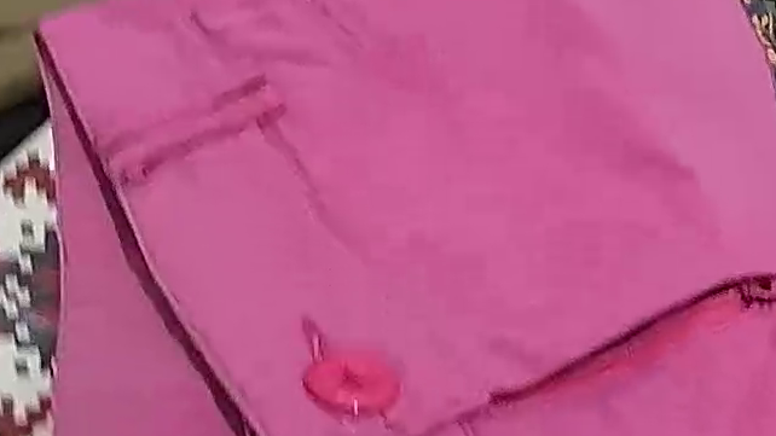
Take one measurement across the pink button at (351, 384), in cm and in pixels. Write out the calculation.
Actual size ~ 1.8 cm
Edge pixels: (303, 384), (400, 384)
Size in pixels = 400 - 303 = 97 px
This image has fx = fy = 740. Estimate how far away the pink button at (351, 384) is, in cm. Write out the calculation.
Depth = focal length * actual size / size in pixels = 740 * 1.8 / 97 = 13.7 cm
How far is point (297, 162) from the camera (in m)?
0.181
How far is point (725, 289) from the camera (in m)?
0.157
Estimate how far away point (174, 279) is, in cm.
15.1
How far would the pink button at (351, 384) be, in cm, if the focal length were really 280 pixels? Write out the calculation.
Depth = focal length * actual size / size in pixels = 280 * 1.8 / 97 = 5.2 cm
